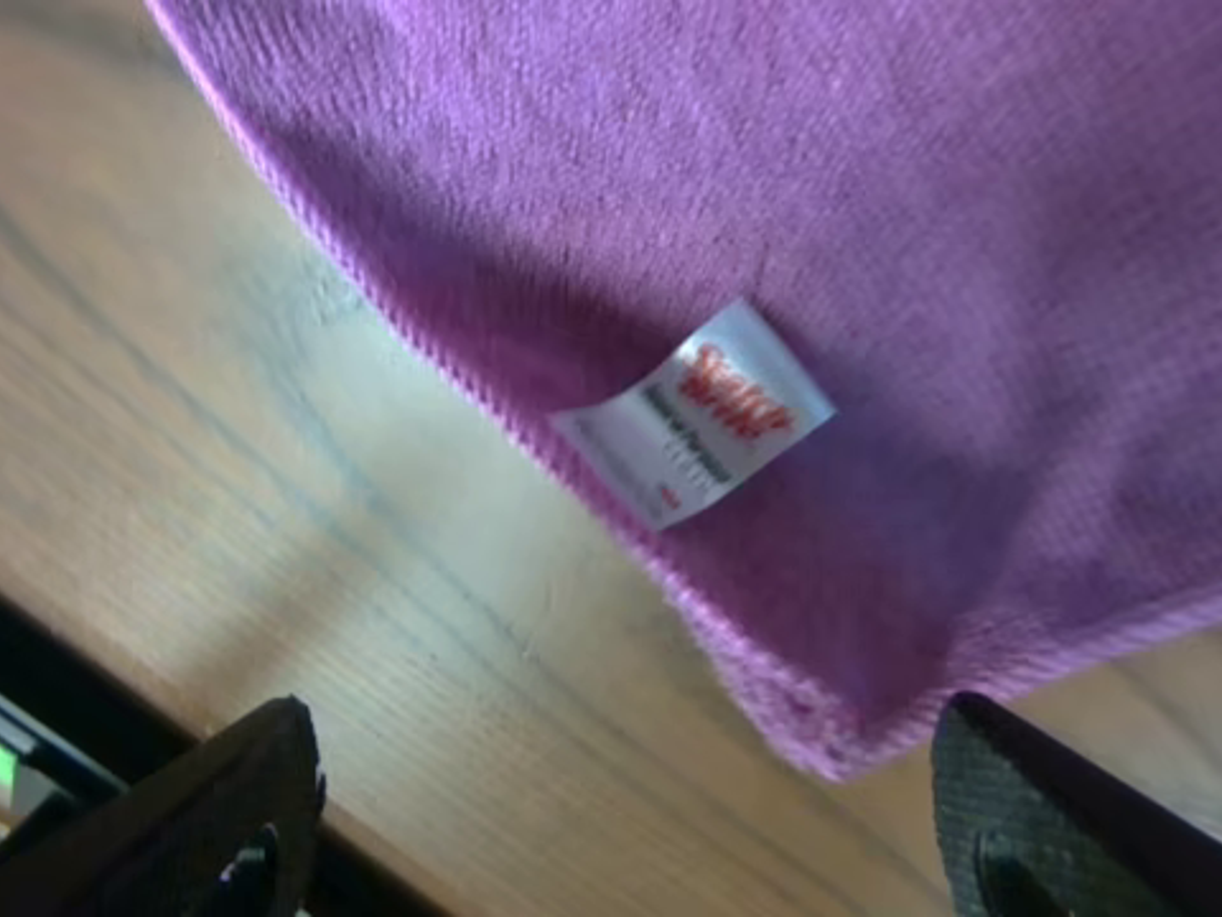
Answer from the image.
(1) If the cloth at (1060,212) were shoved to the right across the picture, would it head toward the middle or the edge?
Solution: The edge.
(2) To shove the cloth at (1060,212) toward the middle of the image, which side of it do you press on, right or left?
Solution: Right.
